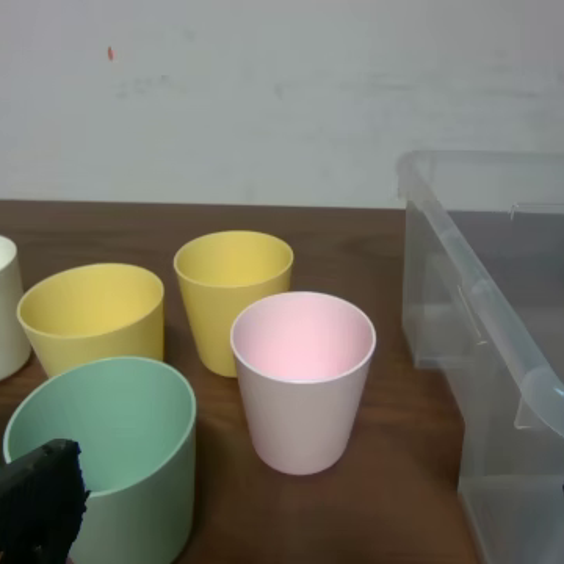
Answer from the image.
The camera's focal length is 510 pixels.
Operator: Where, right or left, would the mint cup located at (118, 406) be in a top-bottom flipped copy of the picture?
[A] left
[B] right
Robot: [A] left
Operator: To swap the places of the pink cup located at (303, 331) and the mint cup located at (118, 406), which way in the image must the mint cup located at (118, 406) move, left or right?
[A] left
[B] right
Robot: [B] right
